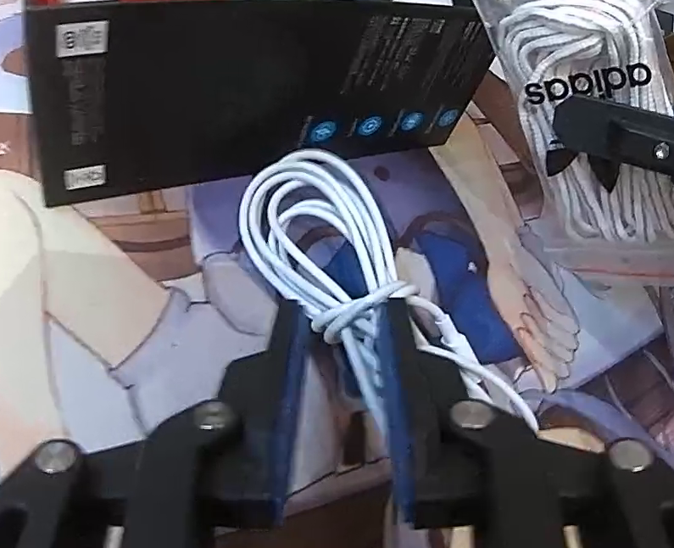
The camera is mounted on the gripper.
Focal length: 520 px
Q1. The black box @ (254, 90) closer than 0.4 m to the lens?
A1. yes

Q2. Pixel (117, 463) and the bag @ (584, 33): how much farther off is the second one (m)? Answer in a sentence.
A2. The additional distance from the camera to the bag @ (584, 33), beyond pixel (117, 463), is 0.063 m.

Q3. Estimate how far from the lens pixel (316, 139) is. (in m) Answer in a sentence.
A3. The distance from the camera to pixel (316, 139) is 0.186 m.

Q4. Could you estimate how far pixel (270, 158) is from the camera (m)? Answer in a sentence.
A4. Pixel (270, 158) is at a depth of 0.184 m.

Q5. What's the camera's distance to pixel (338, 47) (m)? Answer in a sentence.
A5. The distance from the camera to pixel (338, 47) is 0.150 m.

